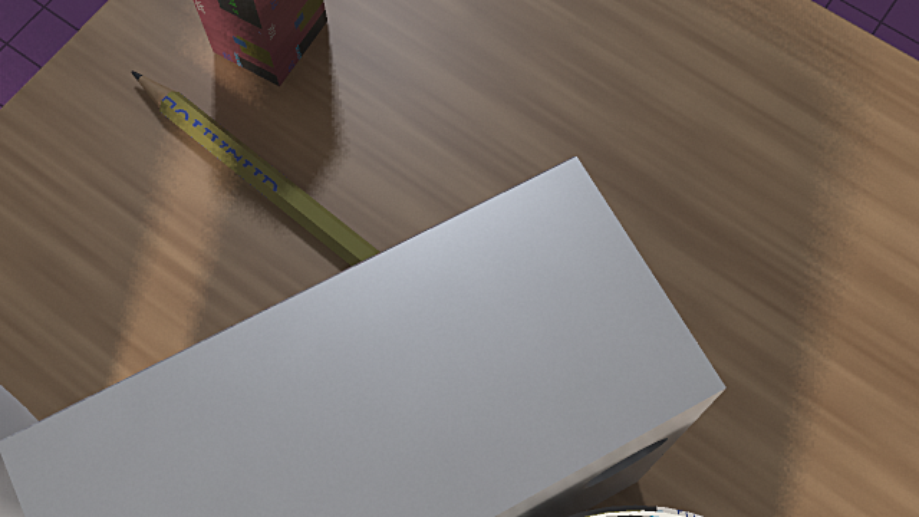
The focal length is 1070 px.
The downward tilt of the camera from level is 69°.
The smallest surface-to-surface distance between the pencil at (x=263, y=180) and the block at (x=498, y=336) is 11 mm.
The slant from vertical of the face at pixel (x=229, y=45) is 0°.
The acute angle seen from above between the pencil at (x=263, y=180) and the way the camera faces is 51°.
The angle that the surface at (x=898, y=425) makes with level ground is 0°.
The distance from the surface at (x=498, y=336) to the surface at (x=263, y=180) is 150 mm.
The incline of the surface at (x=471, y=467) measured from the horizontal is 0°.
